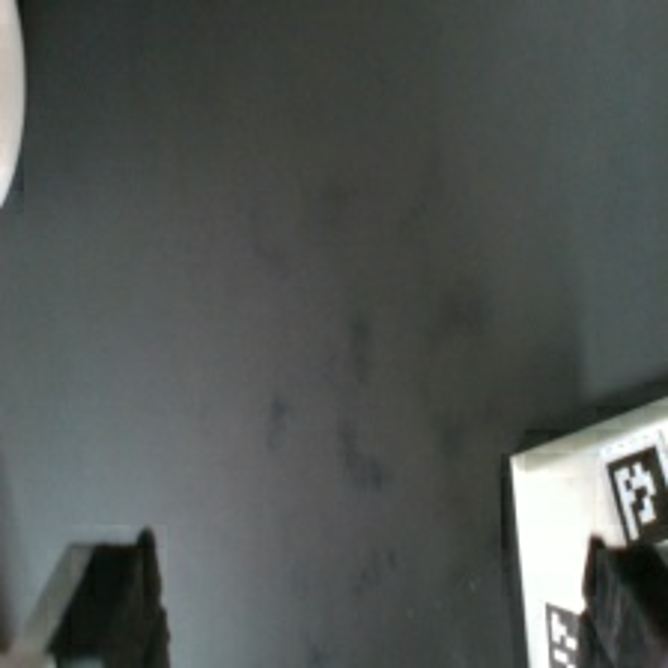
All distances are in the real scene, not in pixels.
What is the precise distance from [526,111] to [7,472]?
0.225 m

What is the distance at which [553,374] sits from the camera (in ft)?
0.635

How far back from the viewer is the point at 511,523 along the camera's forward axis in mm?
203

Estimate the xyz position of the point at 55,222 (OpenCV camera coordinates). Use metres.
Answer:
(-0.110, -0.023, 0.183)

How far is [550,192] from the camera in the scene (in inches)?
7.22

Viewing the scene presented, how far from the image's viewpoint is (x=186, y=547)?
0.202 meters

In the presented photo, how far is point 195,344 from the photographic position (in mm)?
190

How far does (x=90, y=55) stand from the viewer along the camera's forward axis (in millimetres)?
174

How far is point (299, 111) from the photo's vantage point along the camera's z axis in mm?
178

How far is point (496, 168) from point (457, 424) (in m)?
0.060

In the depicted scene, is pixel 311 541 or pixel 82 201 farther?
pixel 311 541

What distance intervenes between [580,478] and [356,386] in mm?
91

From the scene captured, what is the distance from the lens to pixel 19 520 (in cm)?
20.0

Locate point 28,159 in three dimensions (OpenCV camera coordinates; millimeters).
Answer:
(-118, -36, 179)

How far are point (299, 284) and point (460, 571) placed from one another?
99 millimetres

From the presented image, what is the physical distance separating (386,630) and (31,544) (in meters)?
0.154

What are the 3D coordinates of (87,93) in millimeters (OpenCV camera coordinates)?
(-93, -49, 176)

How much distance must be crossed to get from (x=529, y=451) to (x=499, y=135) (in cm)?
7.5

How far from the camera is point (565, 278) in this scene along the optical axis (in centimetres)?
18.8
